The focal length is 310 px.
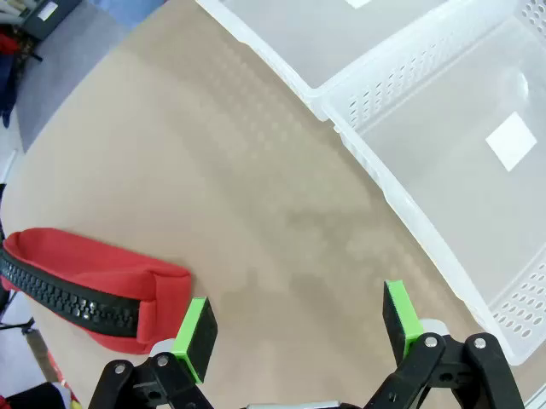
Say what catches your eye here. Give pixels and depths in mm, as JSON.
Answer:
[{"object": "red pouch", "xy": [86, 285], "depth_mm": 179}]

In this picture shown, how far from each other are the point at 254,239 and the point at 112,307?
0.411 feet

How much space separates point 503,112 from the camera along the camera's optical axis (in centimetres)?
21.6

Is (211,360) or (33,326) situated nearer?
(211,360)

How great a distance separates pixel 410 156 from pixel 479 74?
115mm

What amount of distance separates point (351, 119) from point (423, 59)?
0.262ft

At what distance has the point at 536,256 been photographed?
19.9 centimetres

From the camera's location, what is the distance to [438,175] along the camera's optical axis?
0.737 ft

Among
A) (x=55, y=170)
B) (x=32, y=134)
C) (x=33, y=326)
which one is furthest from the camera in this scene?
(x=32, y=134)

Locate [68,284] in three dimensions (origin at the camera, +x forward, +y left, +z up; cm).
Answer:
(17.8, 14.4, -5.2)

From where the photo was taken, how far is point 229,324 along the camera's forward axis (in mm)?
253

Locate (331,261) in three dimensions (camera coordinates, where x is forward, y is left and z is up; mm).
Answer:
(240, -44, -41)

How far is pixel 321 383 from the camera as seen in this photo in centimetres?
23.1

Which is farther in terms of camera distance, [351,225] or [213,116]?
[213,116]

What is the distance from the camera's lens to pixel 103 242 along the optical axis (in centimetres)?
29.0

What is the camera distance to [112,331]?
180 millimetres

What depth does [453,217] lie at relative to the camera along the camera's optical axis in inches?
8.61

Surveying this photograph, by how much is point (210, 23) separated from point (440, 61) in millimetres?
236
